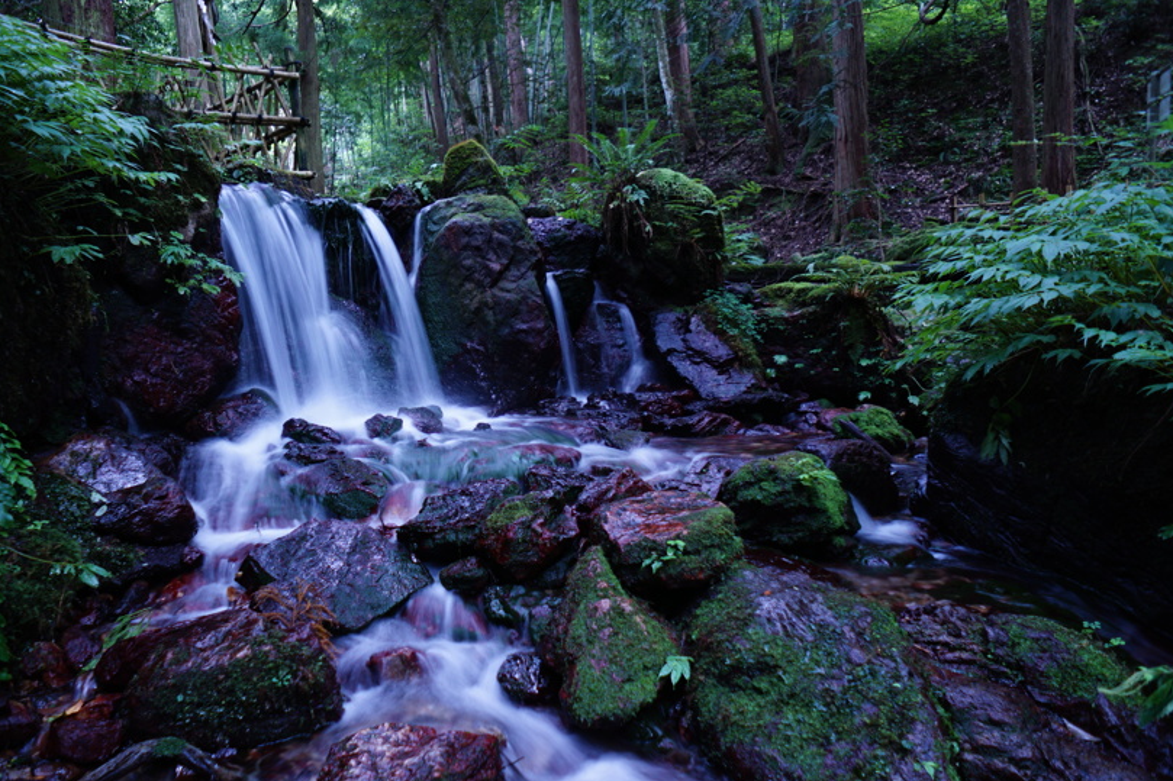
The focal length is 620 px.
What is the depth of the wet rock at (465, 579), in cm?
451.6
